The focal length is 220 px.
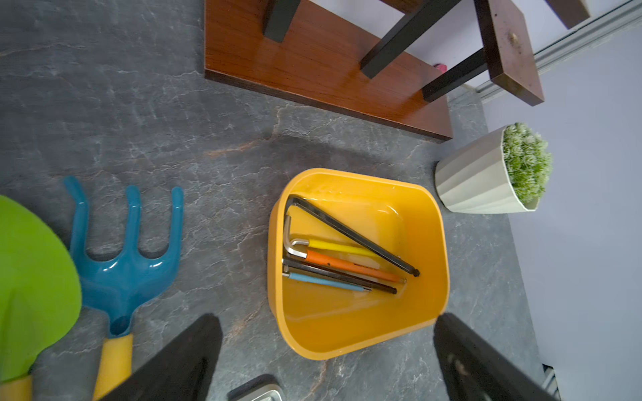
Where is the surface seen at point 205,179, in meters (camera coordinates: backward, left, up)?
(-0.229, 0.120, 0.018)

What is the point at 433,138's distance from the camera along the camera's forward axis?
18.11 inches

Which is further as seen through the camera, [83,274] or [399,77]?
[399,77]

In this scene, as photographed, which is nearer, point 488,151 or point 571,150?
point 488,151

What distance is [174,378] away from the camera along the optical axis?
70 millimetres

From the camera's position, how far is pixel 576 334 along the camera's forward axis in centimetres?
50.3

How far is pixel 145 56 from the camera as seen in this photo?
8.69 inches

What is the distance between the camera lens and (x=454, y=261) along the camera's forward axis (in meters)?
0.426

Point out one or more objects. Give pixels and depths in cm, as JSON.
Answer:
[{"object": "box", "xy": [347, 333], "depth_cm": 22.6}]

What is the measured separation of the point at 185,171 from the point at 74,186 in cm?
7.5

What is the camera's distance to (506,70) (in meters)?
0.282

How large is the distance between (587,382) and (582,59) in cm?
67.1

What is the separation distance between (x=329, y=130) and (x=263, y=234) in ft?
0.543

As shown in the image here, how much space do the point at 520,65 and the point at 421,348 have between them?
407 millimetres

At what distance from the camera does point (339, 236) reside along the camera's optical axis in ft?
0.971

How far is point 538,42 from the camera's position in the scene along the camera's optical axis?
52.0cm

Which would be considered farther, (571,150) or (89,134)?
(571,150)

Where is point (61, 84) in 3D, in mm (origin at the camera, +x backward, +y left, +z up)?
(-186, 217, 88)
